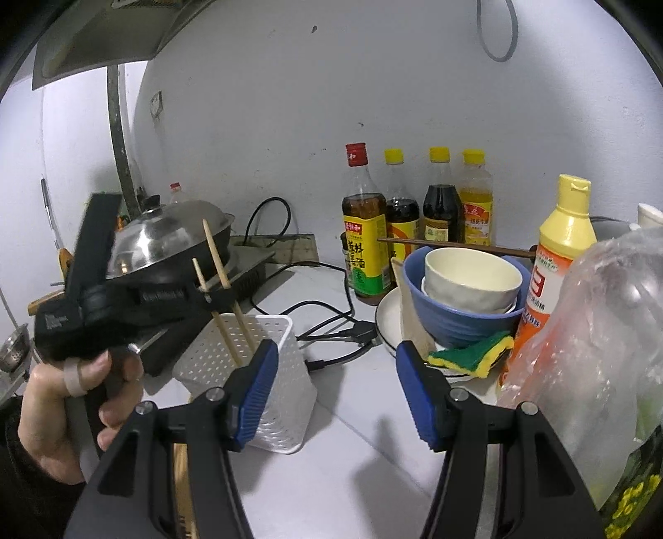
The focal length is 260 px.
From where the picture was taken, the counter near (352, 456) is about 0.210 m away.
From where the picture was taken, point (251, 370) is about 0.092 m away.
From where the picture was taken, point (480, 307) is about 0.216 m away.
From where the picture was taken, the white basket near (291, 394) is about 0.216 m away.
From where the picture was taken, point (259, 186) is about 0.584 m away.
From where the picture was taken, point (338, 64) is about 0.353 m away.
